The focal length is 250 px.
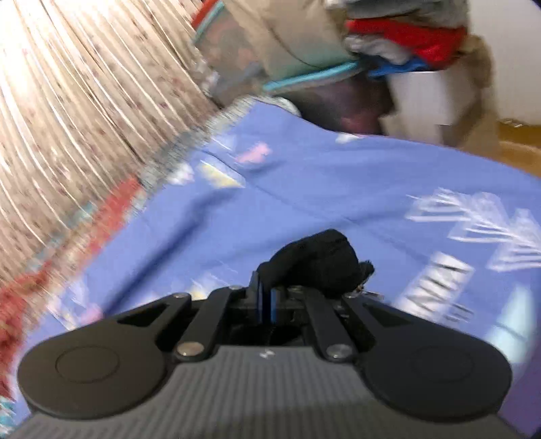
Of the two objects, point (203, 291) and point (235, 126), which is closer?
point (203, 291)

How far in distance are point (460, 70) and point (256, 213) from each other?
0.510 metres

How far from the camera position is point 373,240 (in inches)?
12.40

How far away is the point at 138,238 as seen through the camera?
0.627 metres

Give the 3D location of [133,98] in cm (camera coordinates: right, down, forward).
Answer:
(-69.7, -62.8, 109.7)

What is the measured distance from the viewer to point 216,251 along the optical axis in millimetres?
495

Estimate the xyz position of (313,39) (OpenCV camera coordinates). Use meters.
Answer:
(0.104, -0.391, 0.449)

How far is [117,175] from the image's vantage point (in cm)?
119.6

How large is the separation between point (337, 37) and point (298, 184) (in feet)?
1.058

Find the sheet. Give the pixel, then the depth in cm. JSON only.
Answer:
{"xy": [338, 188], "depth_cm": 42.3}

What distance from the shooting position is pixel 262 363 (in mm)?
53

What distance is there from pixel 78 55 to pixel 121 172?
0.743 metres

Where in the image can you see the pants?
[318, 260]

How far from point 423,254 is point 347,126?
1.482 ft

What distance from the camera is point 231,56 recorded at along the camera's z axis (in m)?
0.923

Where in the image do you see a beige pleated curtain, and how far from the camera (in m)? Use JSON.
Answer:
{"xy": [68, 118], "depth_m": 0.954}

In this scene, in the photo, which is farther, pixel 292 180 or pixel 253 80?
pixel 253 80

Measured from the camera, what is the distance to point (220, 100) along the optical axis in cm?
126.2

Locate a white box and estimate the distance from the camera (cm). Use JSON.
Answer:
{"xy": [422, 101], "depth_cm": 37.2}

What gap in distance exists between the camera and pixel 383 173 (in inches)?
15.55

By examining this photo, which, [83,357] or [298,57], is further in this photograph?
[298,57]
